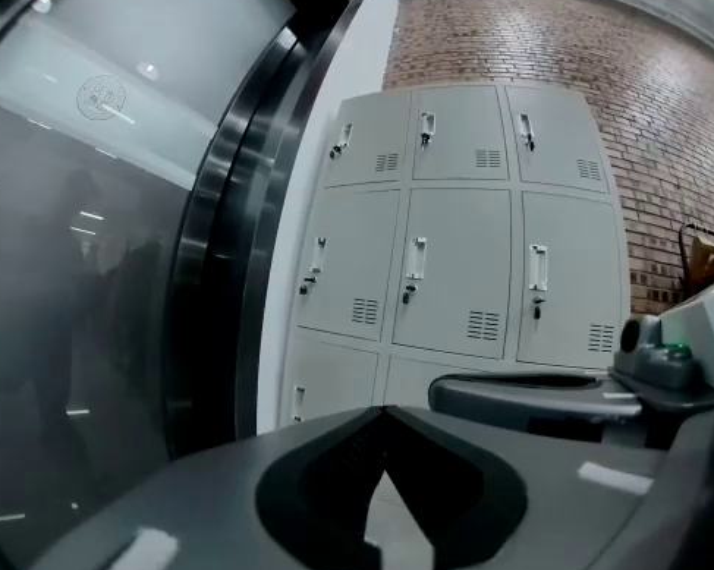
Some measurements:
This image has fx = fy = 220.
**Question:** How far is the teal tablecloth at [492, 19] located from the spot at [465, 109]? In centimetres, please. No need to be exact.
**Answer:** No teal tablecloth visible.

**Question:** Find any lockers. Give the pixel, then the depth in centimetres.
**Answer:** [456, 248], 50 centimeters

**Question:** What distance is there between the spot at [399, 147] and the spot at [513, 257]? In centimetres, please. No need to be exact.
**Answer:** 46 centimeters.

**Question:** The spot at [368, 328]: more than 34 centimeters from the lens or not?
**Answer:** Yes.

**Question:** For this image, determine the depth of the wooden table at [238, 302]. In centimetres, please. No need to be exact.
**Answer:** Wooden table not found.

